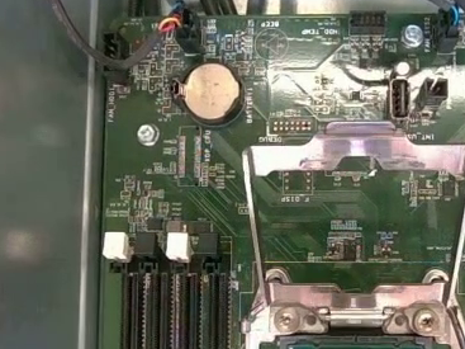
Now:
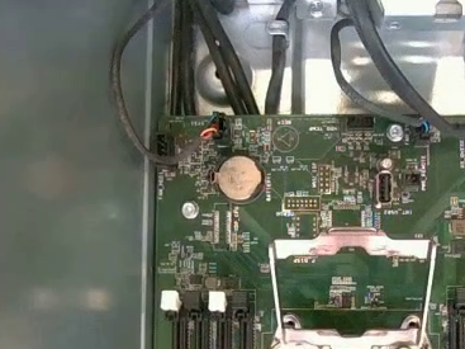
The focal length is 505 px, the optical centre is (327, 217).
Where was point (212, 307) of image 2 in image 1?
[171, 254]
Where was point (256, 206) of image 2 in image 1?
[233, 129]
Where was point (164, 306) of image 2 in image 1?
[107, 253]
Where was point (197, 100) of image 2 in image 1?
[162, 6]
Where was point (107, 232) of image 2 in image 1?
[22, 143]
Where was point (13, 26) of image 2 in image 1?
out of view
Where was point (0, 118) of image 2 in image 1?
out of view
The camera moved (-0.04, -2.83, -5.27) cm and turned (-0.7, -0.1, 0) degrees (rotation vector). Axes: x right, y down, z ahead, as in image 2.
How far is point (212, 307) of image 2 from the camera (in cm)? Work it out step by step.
Same point in image 1: (171, 254)
Lens distortion: small
Corrected for the turn = (171, 254) rotated by (0.7, 0.1, 0) degrees = (172, 248)
Disparity in y = 248 − 307 = -59 px
Pixels from centre = 248 − 217 = 31 px
Depth = (focal length × move down − pixels from centre × move ahead) / disparity = (505 × (-2.83) − 31 × (-5.27)) / (-59) = (-1429.15 − (-163.37)) / (-59) = -1265.78 / (-59) = 21.5 cm
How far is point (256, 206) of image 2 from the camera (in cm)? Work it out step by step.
Same point in image 1: (233, 129)
Lens distortion: small
Corrected for the turn = (233, 129) rotated by (0.7, 0.1, 0) degrees = (234, 123)
Disparity in y = 123 − 206 = -83 px
Pixels from centre = 123 − 217 = -94 px
Depth = (focal length × move down − pixels from centre × move ahead) / disparity = (505 × (-2.83) − (-94) × (-5.27)) / (-83) = (-1429.15 − 495.38) / (-83) = -1924.53 / (-83) = 23.2 cm
